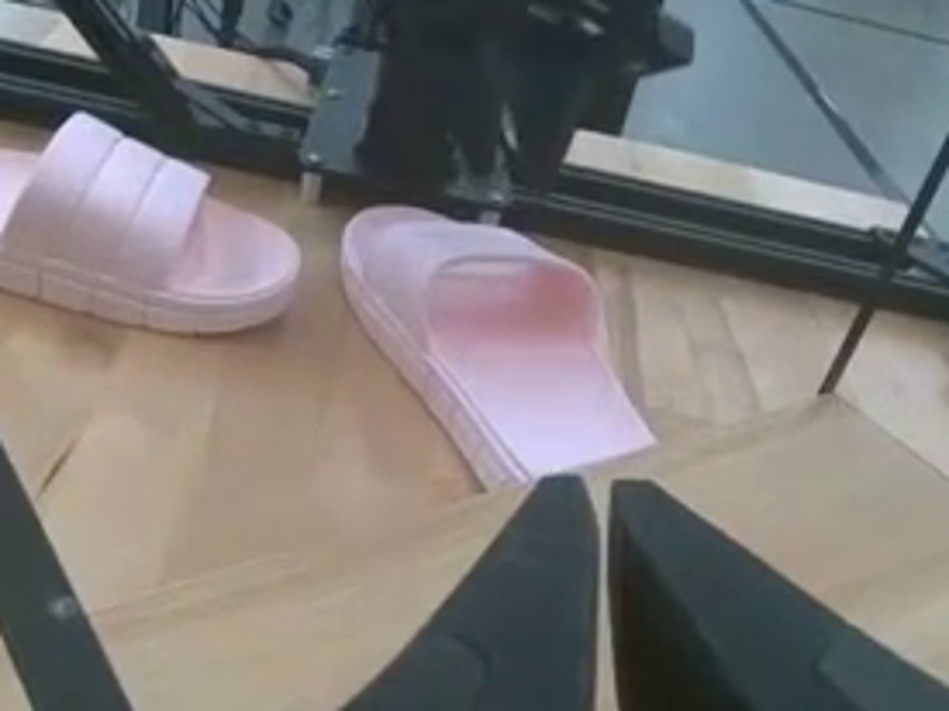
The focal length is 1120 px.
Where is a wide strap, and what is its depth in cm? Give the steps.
Pixel: (108, 205)
Edges: (37, 175), (186, 247)
Size in the image = √((186 - 37)² + (247 - 175)²) = 165 px
Real size ≈ 6.9 cm
Distance from the camera = focal length × real size / size in the image = 1120 × 6.9 / 165 = 46.8 cm
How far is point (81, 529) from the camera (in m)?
0.39
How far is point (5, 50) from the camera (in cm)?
64.9
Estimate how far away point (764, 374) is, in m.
0.59
